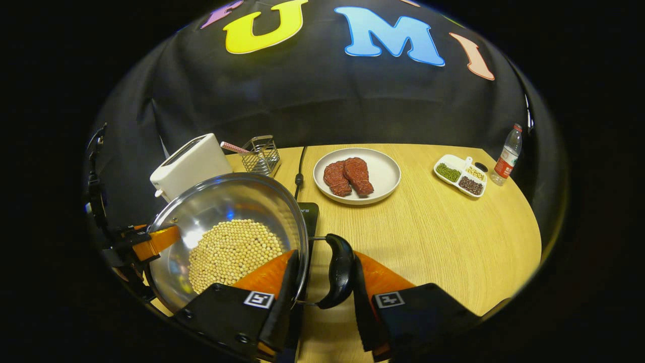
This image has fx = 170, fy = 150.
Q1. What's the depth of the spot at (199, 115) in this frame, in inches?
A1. Looks like 18.5 inches.

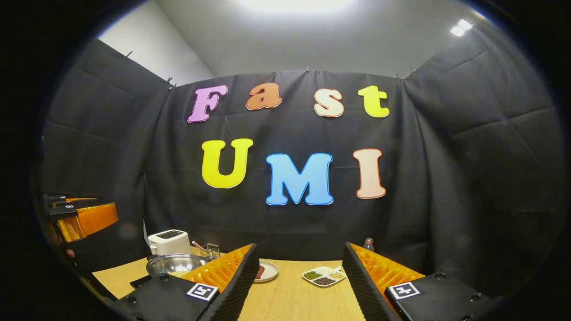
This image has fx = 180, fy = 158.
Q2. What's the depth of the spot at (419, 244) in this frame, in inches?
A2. Looks like 25.6 inches.

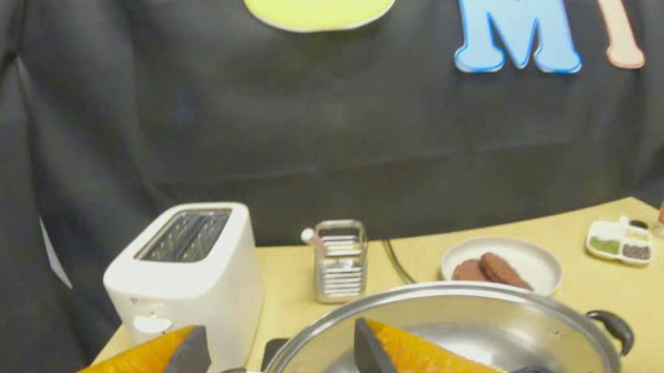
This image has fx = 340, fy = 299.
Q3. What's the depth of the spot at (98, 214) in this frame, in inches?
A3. Looks like 24.5 inches.

